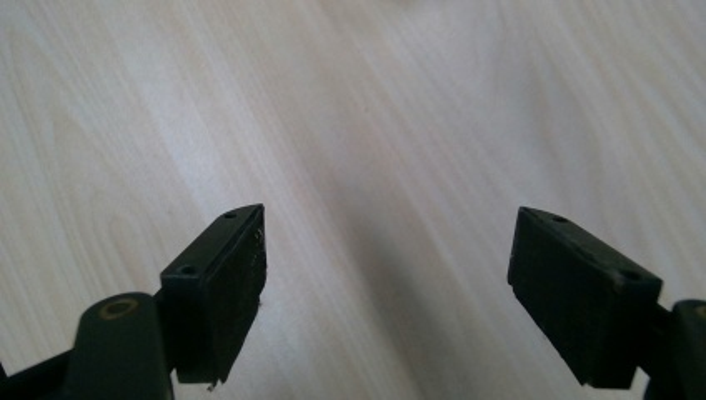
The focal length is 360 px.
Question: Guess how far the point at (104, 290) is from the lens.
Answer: around 154 millimetres

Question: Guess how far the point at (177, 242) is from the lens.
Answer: around 153 millimetres

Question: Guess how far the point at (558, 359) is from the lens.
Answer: around 144 millimetres

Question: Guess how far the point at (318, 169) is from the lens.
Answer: around 151 millimetres

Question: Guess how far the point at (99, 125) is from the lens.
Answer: around 156 millimetres

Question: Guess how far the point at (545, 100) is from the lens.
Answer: around 148 millimetres

